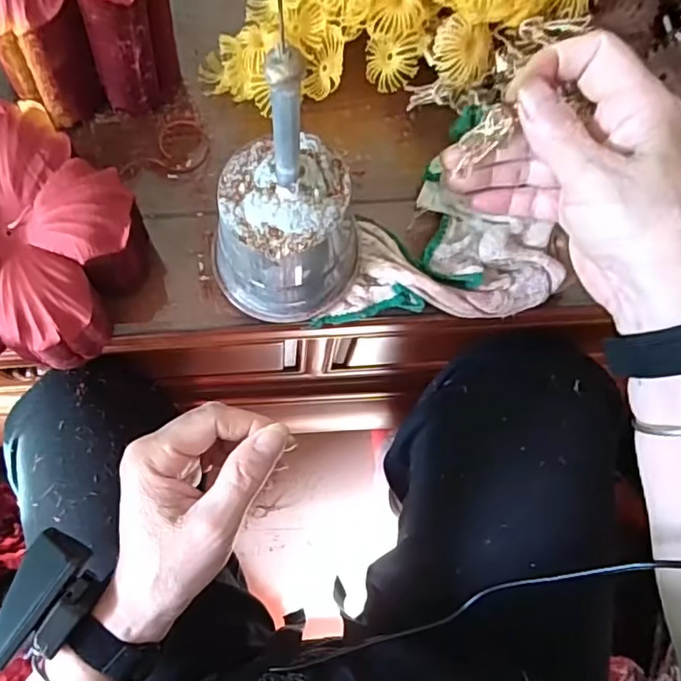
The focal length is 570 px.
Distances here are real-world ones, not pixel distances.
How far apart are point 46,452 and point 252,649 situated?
0.216 meters

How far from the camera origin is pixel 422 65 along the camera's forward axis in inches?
15.70

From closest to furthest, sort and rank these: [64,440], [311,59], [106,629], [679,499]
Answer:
[106,629]
[679,499]
[64,440]
[311,59]

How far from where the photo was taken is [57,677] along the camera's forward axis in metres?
0.245

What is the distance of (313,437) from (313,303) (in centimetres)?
52.0

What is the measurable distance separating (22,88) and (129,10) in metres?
0.082

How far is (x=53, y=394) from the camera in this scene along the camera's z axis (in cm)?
37.6

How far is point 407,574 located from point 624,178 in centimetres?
28.9

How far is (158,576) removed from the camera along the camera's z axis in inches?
9.85

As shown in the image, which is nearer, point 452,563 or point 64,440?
point 64,440

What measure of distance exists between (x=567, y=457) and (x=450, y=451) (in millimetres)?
74

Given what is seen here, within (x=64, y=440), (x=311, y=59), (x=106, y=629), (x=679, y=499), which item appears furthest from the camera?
(x=311, y=59)

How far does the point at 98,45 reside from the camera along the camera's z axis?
358mm

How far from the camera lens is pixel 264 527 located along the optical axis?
809mm

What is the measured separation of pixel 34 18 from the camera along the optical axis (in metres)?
0.322

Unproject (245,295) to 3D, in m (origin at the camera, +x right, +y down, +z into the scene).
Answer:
(-0.059, -0.023, 0.349)

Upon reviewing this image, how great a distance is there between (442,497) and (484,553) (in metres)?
0.048

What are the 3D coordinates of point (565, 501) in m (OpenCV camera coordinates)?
(0.142, 0.109, 0.386)

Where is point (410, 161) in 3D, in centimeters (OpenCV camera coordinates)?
(4.0, -10.9, 41.9)

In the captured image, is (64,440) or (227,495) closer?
(227,495)

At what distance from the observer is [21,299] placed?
0.295 metres

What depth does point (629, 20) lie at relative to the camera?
0.420 metres

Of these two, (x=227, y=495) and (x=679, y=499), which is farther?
(x=679, y=499)
